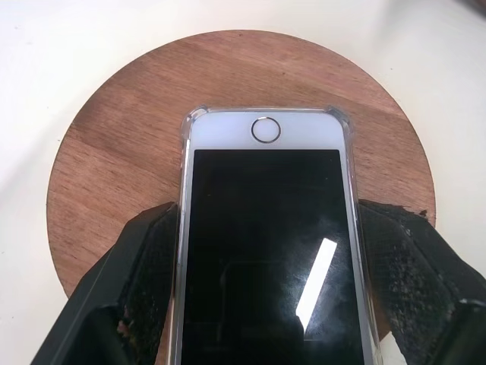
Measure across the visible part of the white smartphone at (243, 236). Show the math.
Physical span ≈ 5.6 cm
Edge pixels: (179, 236), (358, 236)
Span in pixels = 358 - 179 = 179 px
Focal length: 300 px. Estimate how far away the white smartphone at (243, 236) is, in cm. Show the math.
Depth = focal length * physical span / span in pixels = 300 * 5.6 / 179 = 9.4 cm
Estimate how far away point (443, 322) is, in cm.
5.8
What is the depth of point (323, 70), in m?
0.12
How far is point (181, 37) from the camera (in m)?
0.15
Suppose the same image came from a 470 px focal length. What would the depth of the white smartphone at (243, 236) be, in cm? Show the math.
Depth = focal length * physical span / span in pixels = 470 * 5.6 / 179 = 14.7 cm
